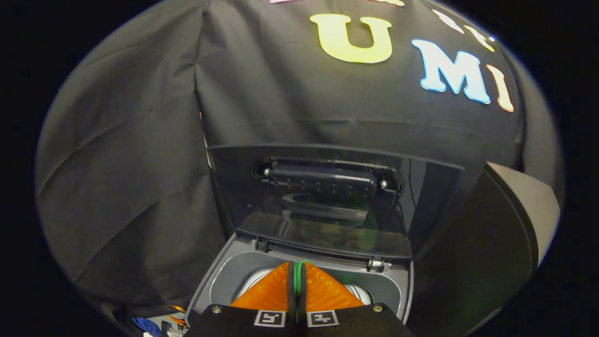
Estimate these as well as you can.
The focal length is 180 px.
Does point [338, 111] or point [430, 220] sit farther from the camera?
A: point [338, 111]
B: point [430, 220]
A
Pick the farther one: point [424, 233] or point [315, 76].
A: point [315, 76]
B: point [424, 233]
A
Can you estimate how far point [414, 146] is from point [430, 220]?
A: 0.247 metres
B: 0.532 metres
B
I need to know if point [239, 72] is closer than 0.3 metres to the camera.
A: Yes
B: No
B
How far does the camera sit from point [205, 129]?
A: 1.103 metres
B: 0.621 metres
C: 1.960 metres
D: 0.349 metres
B
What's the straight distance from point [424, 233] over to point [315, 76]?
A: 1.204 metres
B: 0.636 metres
B
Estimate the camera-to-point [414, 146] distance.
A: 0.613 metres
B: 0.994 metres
A
